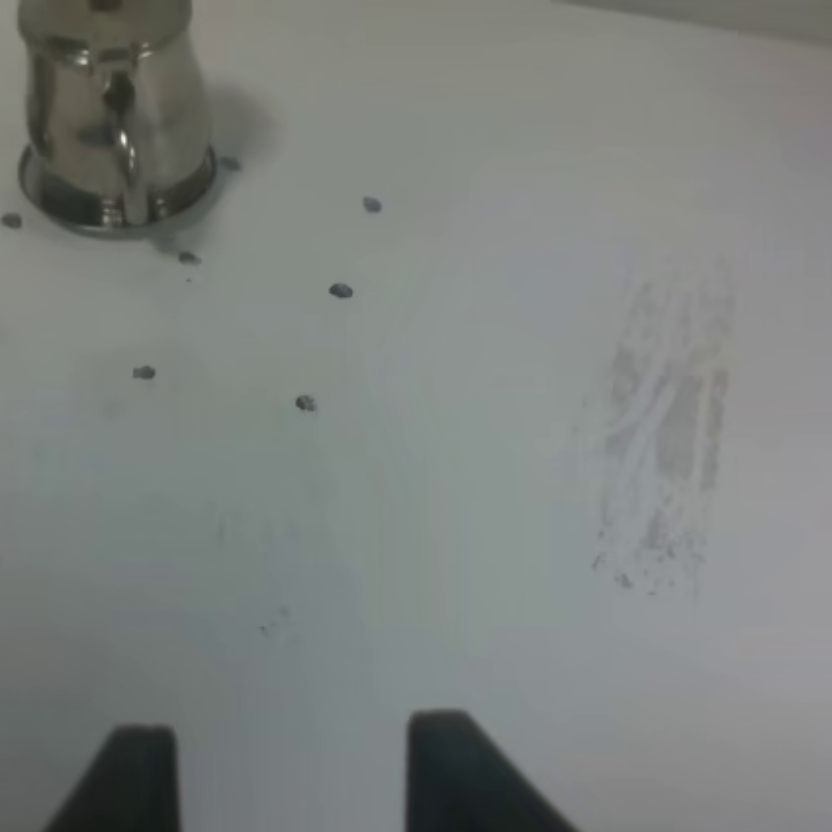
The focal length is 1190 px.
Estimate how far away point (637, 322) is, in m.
0.527
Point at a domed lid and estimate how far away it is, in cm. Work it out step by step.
Pixel: (87, 30)
Endpoints: (20, 30), (183, 30)
Size in pixels = 183 - 20 = 163 px
Real size ~ 6.8 cm
Distance = focal length * real size / size in pixels = 1190 * 6.8 / 163 = 49.6 cm
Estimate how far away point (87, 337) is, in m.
0.512
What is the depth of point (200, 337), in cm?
51.4
